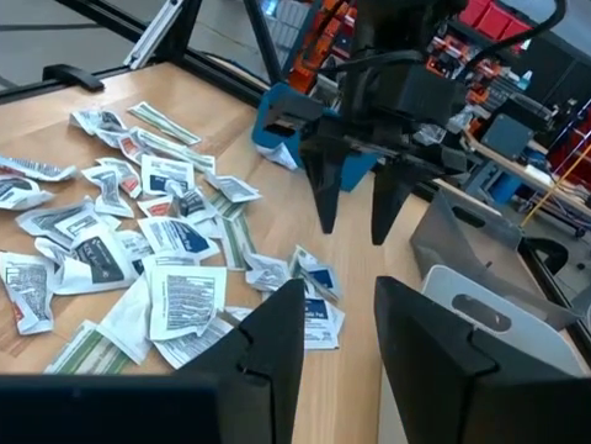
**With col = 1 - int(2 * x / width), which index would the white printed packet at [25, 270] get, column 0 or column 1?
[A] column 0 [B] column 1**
[B] column 1

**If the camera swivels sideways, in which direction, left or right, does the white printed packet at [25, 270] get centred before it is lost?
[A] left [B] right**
[A] left

